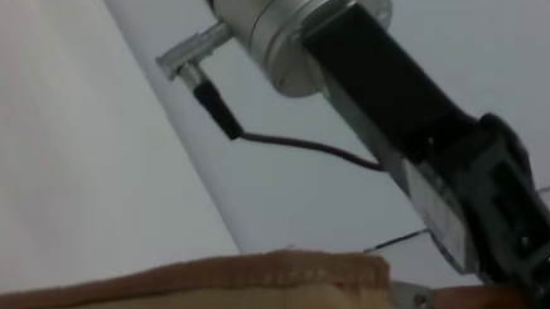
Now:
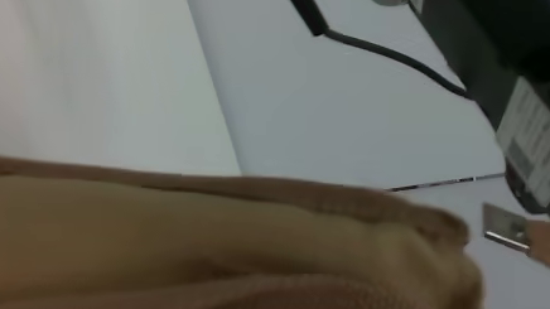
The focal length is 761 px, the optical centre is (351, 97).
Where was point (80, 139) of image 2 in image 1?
[67, 258]
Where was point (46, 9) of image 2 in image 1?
[15, 141]
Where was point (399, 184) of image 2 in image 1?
[395, 237]
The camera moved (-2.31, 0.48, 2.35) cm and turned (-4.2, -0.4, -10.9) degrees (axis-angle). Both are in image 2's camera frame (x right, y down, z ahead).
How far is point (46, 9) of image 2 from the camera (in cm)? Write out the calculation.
Match in image 1: (15, 141)
Lens distortion: small
With the camera's turn undone = (15, 141) rotated by (4.2, 0.4, 10.9) degrees = (24, 22)
Parallax in x = 24 - 46 = -22 px
Pixels from centre = 24 - 351 = -327 px
Depth = (focal length * move right - pixels from centre * move ahead) / parallax = (761 * (-2.31) - (-327) * 2.35) / (-22) = (-1757.91 - (-768.45)) / (-22) = -989.46 / (-22) = 45.0 cm
